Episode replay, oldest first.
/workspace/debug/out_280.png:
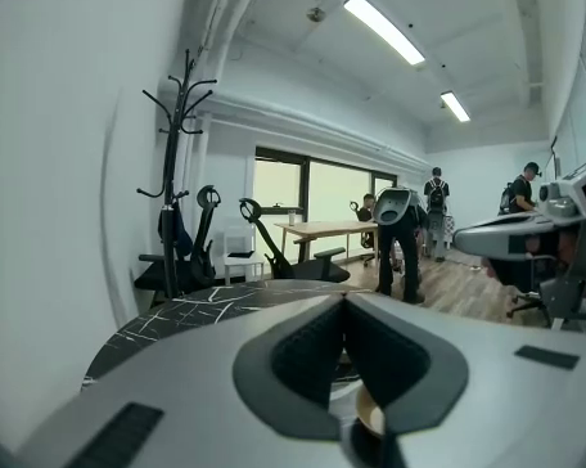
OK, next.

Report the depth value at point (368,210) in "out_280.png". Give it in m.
about 3.15 m
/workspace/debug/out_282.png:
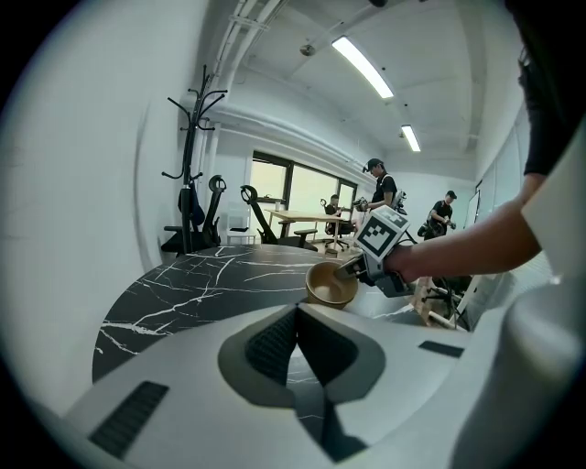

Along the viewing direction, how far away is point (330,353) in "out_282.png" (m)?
about 0.07 m
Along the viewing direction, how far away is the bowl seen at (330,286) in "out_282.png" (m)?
about 0.34 m
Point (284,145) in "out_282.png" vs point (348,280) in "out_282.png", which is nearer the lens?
point (348,280) in "out_282.png"
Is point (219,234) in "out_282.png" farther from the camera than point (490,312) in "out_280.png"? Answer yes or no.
yes
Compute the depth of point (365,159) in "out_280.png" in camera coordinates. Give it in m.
about 3.46 m
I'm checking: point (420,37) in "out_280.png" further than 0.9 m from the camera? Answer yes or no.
yes
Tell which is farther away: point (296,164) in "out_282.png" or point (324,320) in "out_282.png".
point (296,164) in "out_282.png"
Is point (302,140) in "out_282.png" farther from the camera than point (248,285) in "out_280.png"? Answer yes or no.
yes
